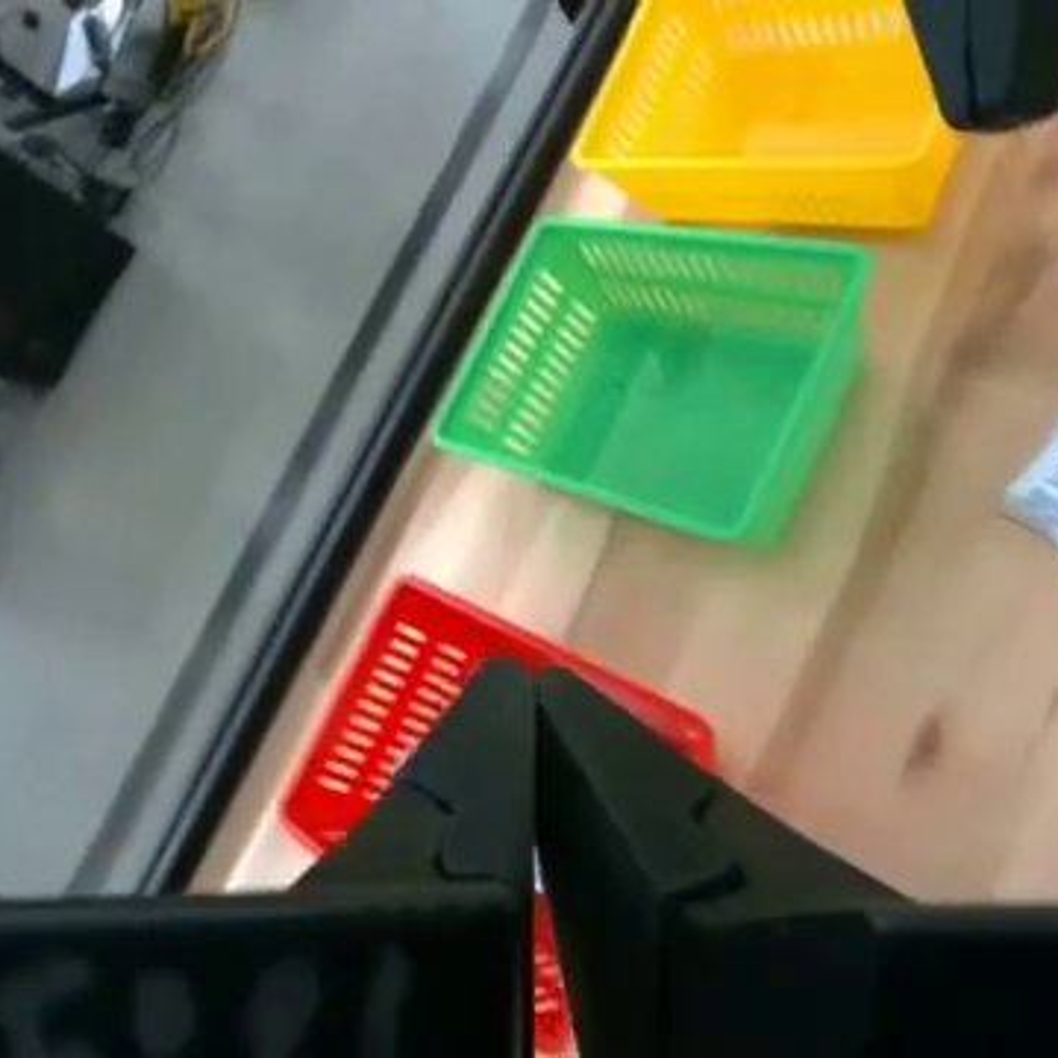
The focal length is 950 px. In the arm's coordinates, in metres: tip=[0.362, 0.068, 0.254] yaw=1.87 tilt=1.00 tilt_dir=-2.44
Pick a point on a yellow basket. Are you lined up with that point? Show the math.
Yellow basket: pixel (765, 121)
Going straight down, the gripper lands at: (900, 948)
Gap right in the picture ~ 0.023 m, after correcting for the viewing angle (in raw pixels, the point is left of the landing spot)
Gap up in the picture ~ 0.364 m
Picture right, in the arm's axes = (cos(yaw), sin(yaw)) = (cos(1.87), sin(1.87)) = (-0.295, 0.956)
Picture up, in the arm's axes = (-sin(yaw), cos(yaw)) = (-0.956, -0.295)
Move = gap right * picture right + gap up * picture up = 0.023 * (-0.295, 0.956) + 0.364 * (-0.956, -0.295) = (-0.355, -0.085) m
New position = tip + move = (0.362, 0.068) + (-0.355, -0.085) = (0.007, -0.017) m
Length of the move = sqrt((-0.355)**2 + (-0.085)**2) = 0.365 m
Lined up (within 0.02 m)? 0.365 >= 0.02, so no
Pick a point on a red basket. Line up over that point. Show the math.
Red basket: pixel (430, 642)
Going straight down, the gripper lands at: (900, 948)
Gap right in the picture ~ -0.154 m
Gap up in the picture ~ 0.128 m
Picture right, in the arm's axes = (cos(yaw), sin(yaw)) = (cos(1.87), sin(1.87)) = (-0.295, 0.956)
Picture up, in the arm's axes = (-sin(yaw), cos(yaw)) = (-0.956, -0.295)
Move = gap right * picture right + gap up * picture up = -0.154 * (-0.295, 0.956) + 0.128 * (-0.956, -0.295) = (-0.077, -0.185) m
New position = tip + move = (0.362, 0.068) + (-0.077, -0.185) = (0.285, -0.117) m
Length of the move = sqrt((-0.077)**2 + (-0.185)**2) = 0.200 m
Lined up before the move (within 0.02 m)? 0.200 >= 0.02, so no
